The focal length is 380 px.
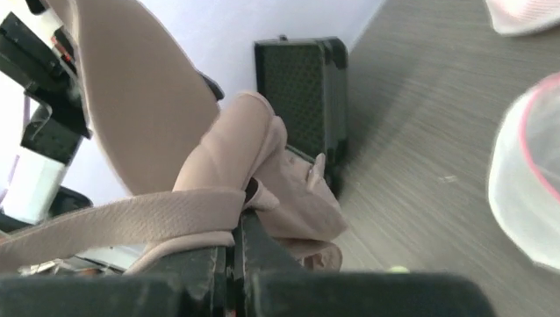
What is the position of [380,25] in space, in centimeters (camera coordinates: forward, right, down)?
(82.1, 20.9, -27.8)

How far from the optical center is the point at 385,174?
61.2cm

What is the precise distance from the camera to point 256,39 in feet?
2.863

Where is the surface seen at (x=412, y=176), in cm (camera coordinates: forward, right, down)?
(57.0, 18.9, 2.7)

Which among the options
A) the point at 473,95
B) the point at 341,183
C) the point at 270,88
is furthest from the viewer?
the point at 270,88

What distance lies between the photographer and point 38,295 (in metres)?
0.031

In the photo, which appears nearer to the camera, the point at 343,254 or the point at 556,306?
the point at 556,306

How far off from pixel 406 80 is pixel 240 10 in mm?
394

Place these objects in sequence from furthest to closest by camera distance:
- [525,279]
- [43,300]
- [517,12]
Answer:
[517,12] → [525,279] → [43,300]

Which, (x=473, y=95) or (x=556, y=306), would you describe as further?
(x=473, y=95)

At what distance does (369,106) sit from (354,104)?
0.051 metres

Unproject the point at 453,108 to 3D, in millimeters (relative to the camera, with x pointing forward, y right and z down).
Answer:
(569, 246, -71)

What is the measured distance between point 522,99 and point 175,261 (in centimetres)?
41.3

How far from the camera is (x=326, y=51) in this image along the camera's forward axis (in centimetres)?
58.9

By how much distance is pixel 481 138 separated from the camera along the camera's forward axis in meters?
0.510

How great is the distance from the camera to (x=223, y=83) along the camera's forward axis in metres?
0.892

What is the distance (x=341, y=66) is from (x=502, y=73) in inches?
8.42

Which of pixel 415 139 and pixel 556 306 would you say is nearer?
pixel 556 306

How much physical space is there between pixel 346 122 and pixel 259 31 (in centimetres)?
36.2

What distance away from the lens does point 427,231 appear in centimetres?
50.8

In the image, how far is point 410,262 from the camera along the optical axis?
0.506 metres

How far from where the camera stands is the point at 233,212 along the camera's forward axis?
0.354 feet

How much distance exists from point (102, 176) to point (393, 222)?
27.03 inches
